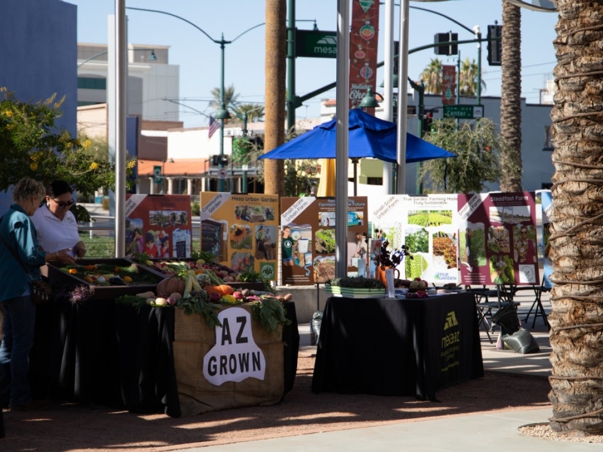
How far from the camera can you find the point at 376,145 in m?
13.3

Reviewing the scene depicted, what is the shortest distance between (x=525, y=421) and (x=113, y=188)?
22.8 feet

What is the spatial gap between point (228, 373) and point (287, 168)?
27312 millimetres

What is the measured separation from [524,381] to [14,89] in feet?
60.4

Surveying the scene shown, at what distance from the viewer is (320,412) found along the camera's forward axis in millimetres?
8074

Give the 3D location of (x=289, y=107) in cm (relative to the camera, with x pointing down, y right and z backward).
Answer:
(-290, -30, -2214)

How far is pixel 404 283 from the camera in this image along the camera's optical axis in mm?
10035

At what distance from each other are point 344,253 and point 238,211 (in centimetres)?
324

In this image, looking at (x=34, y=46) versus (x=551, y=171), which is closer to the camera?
(x=34, y=46)

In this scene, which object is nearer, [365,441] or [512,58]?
[365,441]

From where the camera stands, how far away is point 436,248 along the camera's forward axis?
43.3 feet

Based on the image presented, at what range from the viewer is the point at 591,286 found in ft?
22.6

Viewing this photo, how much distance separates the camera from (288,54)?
66.5 ft

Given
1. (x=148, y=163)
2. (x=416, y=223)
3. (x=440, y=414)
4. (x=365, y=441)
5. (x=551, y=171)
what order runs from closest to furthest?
(x=365, y=441), (x=440, y=414), (x=416, y=223), (x=551, y=171), (x=148, y=163)

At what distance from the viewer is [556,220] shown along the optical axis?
714 centimetres

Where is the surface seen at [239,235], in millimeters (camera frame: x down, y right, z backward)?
(147, -913, -13440)

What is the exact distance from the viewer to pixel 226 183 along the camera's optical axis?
2448 inches

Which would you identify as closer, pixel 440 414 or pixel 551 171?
pixel 440 414

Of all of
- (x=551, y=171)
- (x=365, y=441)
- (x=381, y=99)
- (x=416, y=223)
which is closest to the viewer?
(x=365, y=441)

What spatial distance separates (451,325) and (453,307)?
217 millimetres

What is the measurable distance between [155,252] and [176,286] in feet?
15.3

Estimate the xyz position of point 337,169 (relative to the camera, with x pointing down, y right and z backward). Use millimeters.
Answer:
(-662, 421, -10586)

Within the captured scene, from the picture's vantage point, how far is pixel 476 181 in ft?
114
